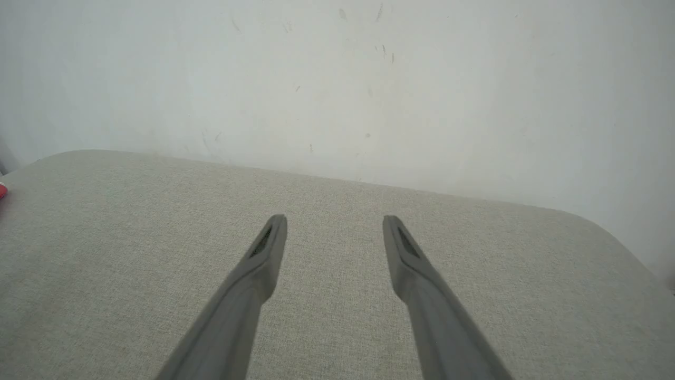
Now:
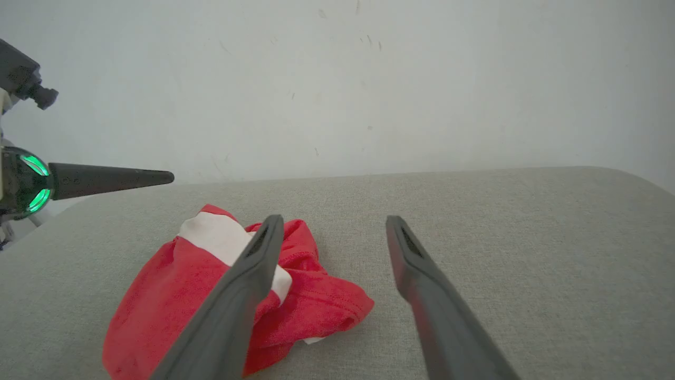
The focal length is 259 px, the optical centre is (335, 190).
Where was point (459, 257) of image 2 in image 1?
hidden
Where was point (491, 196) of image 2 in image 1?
[471, 227]
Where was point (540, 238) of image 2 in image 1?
[509, 276]
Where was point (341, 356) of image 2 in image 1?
[311, 366]
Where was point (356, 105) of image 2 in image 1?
[358, 111]
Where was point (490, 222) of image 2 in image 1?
[466, 253]
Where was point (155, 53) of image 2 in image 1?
[161, 15]
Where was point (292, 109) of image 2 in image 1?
[294, 102]
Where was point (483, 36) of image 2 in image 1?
[492, 71]
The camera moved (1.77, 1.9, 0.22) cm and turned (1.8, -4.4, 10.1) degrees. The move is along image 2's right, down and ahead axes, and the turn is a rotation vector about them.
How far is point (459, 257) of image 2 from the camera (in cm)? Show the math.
In image 1: hidden, so can't triangulate
Depth by eye ≈ 26.6 cm
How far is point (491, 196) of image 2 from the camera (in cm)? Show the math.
In image 1: (471, 227)
Lens distortion: small
Corrected for the turn = (471, 227) rotated by (-1.8, 4.4, -10.1) degrees = (503, 210)
Disparity in y = 210 - 196 = 14 px
Pixels from centre = 210 - 190 = 20 px
Depth = (focal length · move down - pixels from centre · move ahead) / disparity = (259 · 1.9 - 20 · 0.22) / 14 = (492.1 - 4.4) / 14 = 487.7 / 14 = 34.8 cm
